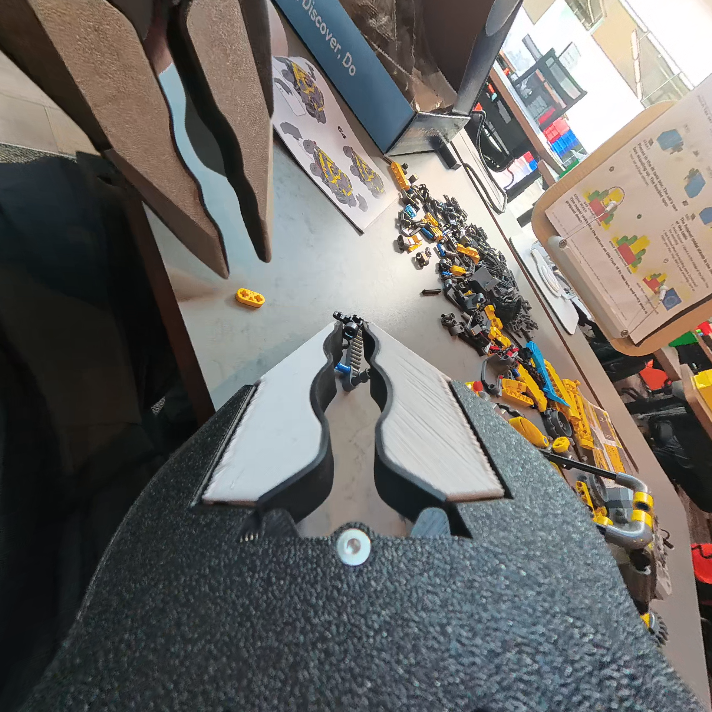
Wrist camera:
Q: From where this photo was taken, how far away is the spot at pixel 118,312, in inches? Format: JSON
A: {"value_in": 8.9}
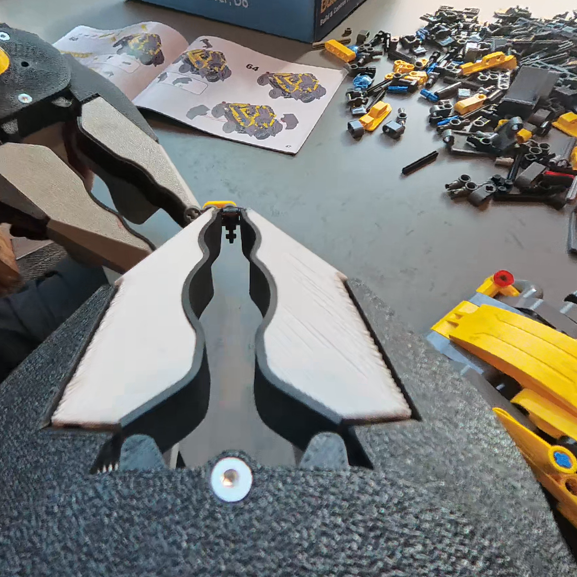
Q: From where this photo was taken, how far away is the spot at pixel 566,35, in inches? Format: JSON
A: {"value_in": 12.8}
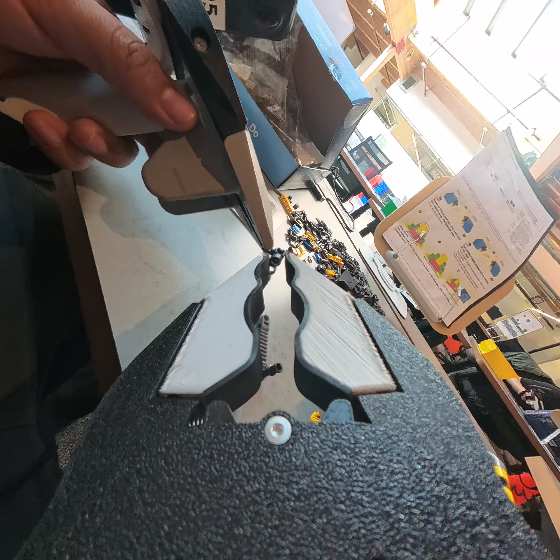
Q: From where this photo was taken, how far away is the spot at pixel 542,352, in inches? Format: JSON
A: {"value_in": 172.7}
